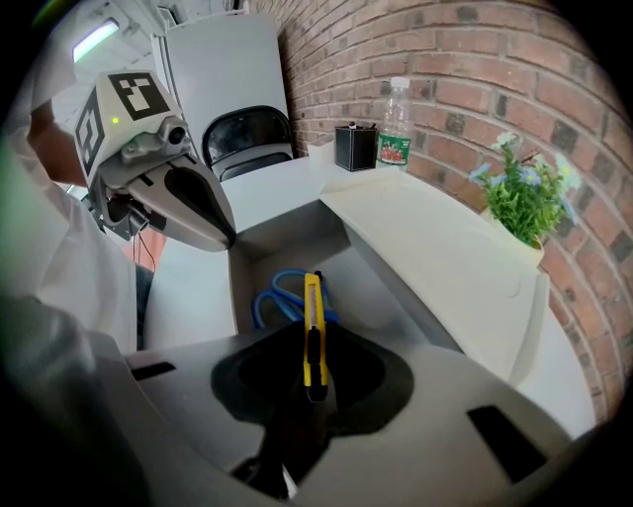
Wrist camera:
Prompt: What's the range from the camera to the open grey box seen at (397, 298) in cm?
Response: 13.4 cm

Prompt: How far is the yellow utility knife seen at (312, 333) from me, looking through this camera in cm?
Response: 10.0 cm

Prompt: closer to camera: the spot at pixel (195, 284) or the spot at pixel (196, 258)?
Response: the spot at pixel (195, 284)

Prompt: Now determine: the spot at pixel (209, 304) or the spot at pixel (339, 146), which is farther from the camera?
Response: the spot at pixel (339, 146)

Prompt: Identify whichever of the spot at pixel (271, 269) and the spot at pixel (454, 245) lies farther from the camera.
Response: the spot at pixel (271, 269)

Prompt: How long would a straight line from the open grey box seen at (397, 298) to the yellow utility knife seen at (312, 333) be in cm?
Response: 9.0 cm

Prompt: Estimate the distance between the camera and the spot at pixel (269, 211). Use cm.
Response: 28.4 cm

